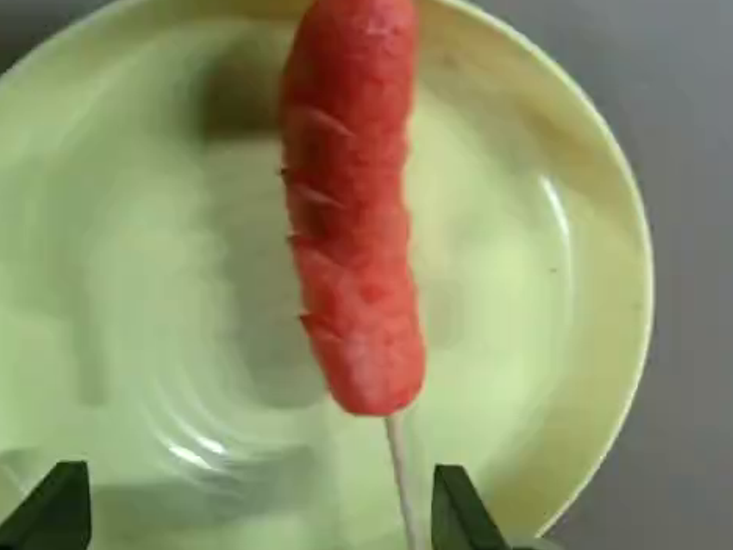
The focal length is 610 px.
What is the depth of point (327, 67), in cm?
11.2
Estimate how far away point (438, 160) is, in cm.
15.0
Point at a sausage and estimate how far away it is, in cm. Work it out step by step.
Location: (361, 197)
Edge pixels: (286, 193), (402, 190)
Span in pixels = √((402 − 286)² + (193 − 190)²) = 116 px
True span ≈ 2.4 cm
Distance from the camera = focal length × true span / span in pixels = 610 × 2.4 / 116 = 12.6 cm
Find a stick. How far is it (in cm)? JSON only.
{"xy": [405, 502], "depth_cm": 17.5}
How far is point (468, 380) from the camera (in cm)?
17.4
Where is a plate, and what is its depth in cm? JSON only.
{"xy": [28, 260], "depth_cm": 14.5}
